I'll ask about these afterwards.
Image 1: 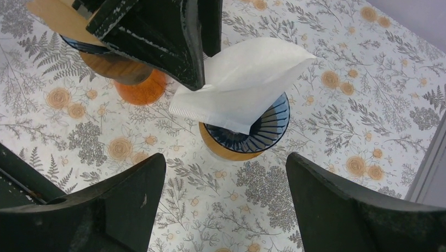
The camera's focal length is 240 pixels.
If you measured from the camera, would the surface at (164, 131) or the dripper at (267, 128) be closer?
The dripper at (267, 128)

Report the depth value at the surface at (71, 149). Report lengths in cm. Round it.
41 cm

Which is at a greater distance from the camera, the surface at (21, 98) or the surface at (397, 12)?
The surface at (397, 12)

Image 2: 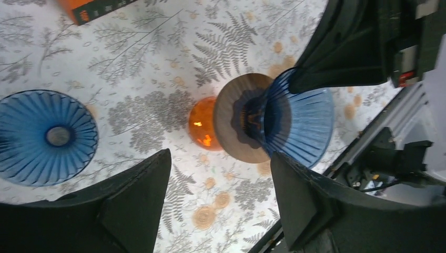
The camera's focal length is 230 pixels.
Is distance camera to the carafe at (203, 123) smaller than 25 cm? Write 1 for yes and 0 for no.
0

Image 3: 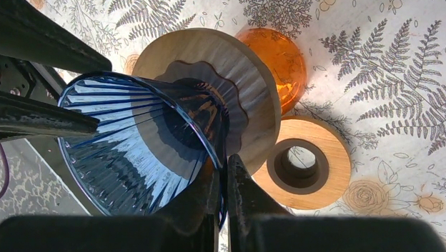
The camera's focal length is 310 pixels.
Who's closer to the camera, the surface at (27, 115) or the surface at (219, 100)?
The surface at (27, 115)

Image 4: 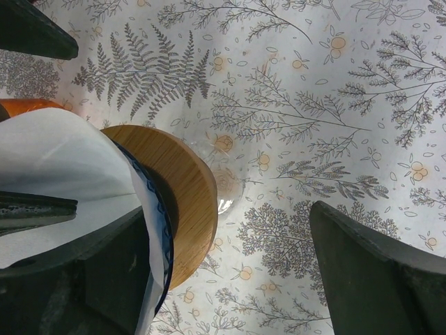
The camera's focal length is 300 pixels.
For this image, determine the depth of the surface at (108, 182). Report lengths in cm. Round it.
13 cm

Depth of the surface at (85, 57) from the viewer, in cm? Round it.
34 cm

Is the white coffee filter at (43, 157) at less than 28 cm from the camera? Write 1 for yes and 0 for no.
1

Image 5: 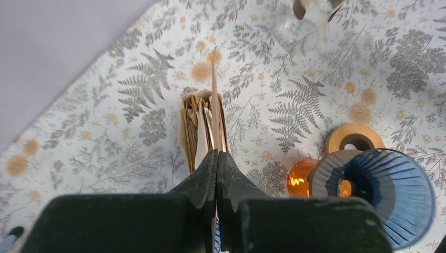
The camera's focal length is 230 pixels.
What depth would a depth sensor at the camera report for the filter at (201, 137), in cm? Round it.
28 cm

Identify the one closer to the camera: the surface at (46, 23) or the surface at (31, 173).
The surface at (46, 23)

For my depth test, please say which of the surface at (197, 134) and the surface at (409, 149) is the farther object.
The surface at (409, 149)

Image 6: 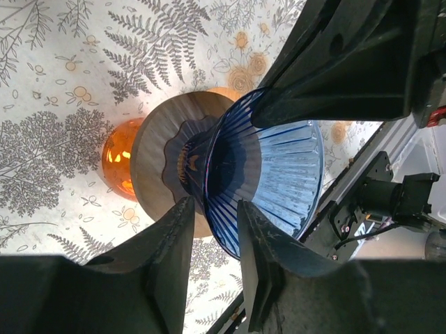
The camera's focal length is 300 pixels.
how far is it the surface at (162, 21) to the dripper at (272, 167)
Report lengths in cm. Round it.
22 cm

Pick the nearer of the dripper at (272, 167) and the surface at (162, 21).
The dripper at (272, 167)

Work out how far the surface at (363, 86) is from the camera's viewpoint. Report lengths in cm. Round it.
14 cm

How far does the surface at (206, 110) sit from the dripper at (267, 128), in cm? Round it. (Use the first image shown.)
9 cm

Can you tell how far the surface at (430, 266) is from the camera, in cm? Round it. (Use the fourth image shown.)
7 cm

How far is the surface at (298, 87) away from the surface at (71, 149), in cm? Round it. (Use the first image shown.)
44 cm

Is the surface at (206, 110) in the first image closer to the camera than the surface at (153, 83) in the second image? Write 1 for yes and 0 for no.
1

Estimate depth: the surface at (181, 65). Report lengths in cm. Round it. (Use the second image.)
36 cm

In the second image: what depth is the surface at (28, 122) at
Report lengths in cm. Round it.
25 cm

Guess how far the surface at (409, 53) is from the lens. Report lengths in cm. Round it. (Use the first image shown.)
53 cm

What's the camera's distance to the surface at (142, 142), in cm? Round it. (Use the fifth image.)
43 cm

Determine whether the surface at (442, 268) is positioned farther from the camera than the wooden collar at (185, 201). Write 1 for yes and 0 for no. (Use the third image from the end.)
0

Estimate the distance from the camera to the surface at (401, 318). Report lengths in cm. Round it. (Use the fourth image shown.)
6 cm

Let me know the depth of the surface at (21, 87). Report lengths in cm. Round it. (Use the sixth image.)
26 cm

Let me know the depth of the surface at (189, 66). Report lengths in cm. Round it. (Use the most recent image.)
35 cm

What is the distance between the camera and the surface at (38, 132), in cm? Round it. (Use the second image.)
27 cm

